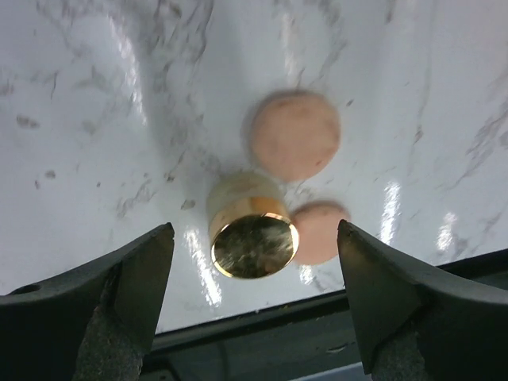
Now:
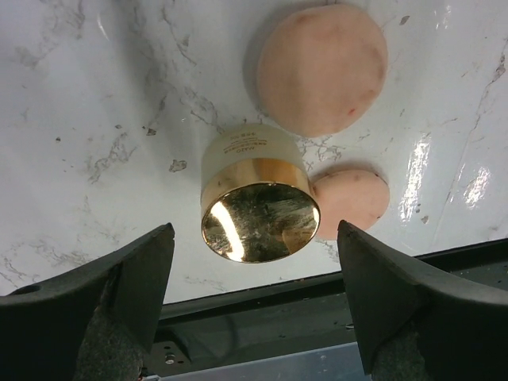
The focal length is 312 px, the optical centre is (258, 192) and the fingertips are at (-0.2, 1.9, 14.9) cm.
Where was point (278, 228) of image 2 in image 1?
[268, 249]
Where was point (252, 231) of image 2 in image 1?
[248, 251]
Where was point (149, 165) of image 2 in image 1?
[165, 204]
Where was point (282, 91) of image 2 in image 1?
[269, 150]
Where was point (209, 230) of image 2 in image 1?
[217, 251]
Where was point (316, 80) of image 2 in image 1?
[292, 142]
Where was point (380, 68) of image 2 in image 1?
[336, 134]
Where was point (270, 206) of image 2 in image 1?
[262, 231]
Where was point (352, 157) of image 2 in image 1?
[321, 196]
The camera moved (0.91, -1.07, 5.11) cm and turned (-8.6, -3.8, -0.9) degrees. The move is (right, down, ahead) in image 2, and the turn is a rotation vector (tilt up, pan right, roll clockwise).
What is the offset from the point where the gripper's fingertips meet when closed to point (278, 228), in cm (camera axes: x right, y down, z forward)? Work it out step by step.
Same point in image 1: (268, 249)
Lens distortion: small
Corrected for the turn = (268, 249) rotated by (8.6, 3.8, 0.9) degrees = (288, 202)
Disparity in y = 202 - 228 = -26 px
Pixels from centre = 202 - 192 = 10 px
Depth = (focal length * move down - pixels from centre * move ahead) / disparity = (312 * (-1.07) - 10 * 5.11) / (-26) = (-333.84 - 51.1) / (-26) = -384.94 / (-26) = 14.8 cm
Right of the camera = (x - centre x) * depth / focal length = (278 - 258) * 14.8 / 312 = 0.9 cm
Down from the camera = (y - centre y) * depth / focal length = (228 - 192) * 14.8 / 312 = 1.7 cm
Offset = (right, down, depth) - fingertips = (0.9, 1.7, 14.8) - (-0.2, 1.9, 14.9) = (1.1, -0.2, -0.1) cm
If I closed now, would that point be between the fingertips? yes
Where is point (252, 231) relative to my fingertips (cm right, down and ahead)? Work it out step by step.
Same point in image 1: (248, 251)
Lens distortion: small
Corrected for the turn = (248, 251) rotated by (8.6, 3.8, 0.9) degrees = (268, 203)
Disparity in y = 203 - 231 = -28 px
Pixels from centre = 203 - 192 = 11 px
Depth = (focal length * move down - pixels from centre * move ahead) / disparity = (312 * (-1.07) - 11 * 5.11) / (-28) = (-333.84 - 56.21) / (-28) = -390.05 / (-28) = 13.9 cm
Right of the camera = (x - centre x) * depth / focal length = (252 - 258) * 13.9 / 312 = -0.3 cm
Down from the camera = (y - centre y) * depth / focal length = (231 - 192) * 13.9 / 312 = 1.7 cm
Offset = (right, down, depth) - fingertips = (-0.3, 1.7, 13.9) - (-0.2, 1.9, 14.9) = (-0.1, -0.2, -1.0) cm
If I closed now, would that point be between the fingertips? yes
